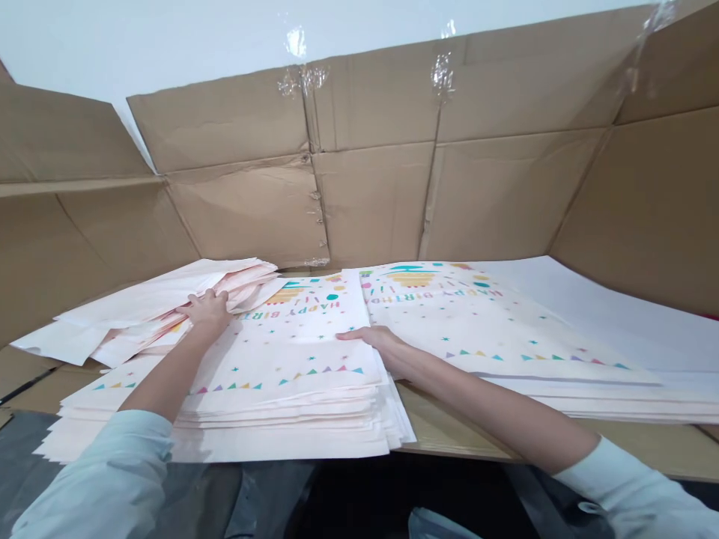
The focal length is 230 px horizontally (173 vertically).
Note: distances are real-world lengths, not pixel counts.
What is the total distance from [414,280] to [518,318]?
0.831 feet

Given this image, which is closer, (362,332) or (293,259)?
(362,332)

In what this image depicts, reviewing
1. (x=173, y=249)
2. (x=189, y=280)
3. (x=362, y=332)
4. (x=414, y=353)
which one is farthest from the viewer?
(x=173, y=249)

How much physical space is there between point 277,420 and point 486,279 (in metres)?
0.60

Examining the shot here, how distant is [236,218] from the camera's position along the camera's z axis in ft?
2.14

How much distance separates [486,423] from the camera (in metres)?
0.27

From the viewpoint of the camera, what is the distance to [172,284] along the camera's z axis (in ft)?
1.60

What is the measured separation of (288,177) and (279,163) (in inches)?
1.84

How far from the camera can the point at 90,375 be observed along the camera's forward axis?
1.060 ft

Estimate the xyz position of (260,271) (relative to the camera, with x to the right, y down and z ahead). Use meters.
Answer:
(-0.289, 0.010, 0.638)

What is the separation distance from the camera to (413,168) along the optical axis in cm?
62.5

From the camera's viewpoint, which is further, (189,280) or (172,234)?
(172,234)

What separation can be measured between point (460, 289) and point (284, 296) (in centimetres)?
42.3

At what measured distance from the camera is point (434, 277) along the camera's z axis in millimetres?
688

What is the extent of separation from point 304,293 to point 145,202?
0.56 meters

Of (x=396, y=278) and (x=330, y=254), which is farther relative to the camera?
(x=330, y=254)

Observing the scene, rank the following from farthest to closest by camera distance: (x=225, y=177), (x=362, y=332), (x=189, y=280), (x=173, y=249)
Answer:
(x=173, y=249)
(x=225, y=177)
(x=189, y=280)
(x=362, y=332)

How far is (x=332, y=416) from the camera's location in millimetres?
237

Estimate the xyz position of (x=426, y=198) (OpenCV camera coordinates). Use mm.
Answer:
(172, -252, 675)

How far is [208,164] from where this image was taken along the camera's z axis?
22.08 inches

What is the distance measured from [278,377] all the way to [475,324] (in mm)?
346

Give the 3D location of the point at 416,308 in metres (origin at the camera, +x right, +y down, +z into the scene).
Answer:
(0.115, 0.110, 0.534)

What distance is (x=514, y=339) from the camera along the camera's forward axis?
1.346ft
